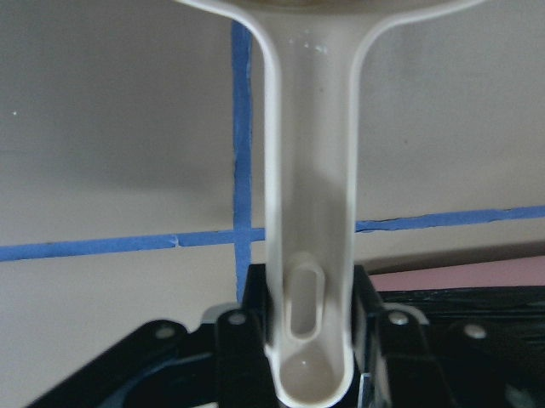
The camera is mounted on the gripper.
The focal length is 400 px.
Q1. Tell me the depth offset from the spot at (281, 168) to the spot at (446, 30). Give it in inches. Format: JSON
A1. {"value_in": 2.5}

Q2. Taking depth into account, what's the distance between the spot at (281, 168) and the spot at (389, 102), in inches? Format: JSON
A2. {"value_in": 4.1}

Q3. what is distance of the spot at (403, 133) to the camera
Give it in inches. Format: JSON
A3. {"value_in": 9.1}

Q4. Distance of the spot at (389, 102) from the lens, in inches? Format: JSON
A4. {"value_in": 8.7}

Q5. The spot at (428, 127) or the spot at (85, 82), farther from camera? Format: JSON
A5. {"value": "spot at (428, 127)"}

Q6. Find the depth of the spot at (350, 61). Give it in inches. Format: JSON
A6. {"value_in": 5.5}

